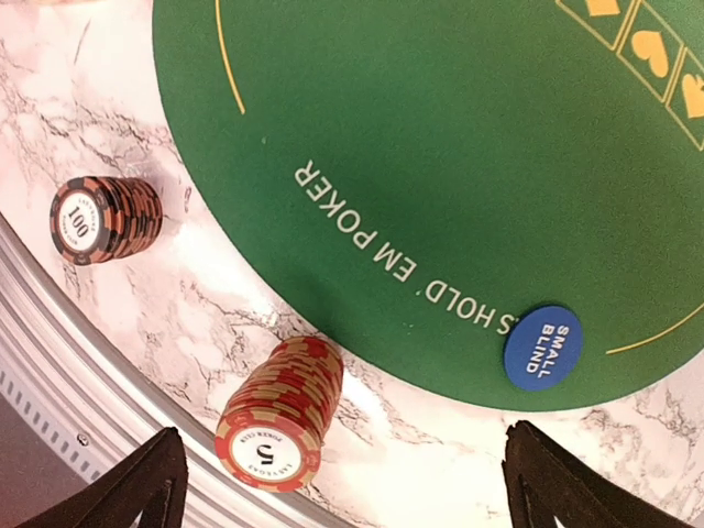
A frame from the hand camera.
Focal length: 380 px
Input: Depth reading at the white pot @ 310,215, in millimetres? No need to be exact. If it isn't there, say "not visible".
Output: not visible
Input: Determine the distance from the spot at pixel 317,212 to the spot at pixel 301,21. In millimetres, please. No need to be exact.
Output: I get 94 mm.
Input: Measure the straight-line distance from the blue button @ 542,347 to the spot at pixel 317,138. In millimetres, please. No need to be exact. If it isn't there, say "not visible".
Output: I'd say 154 mm.
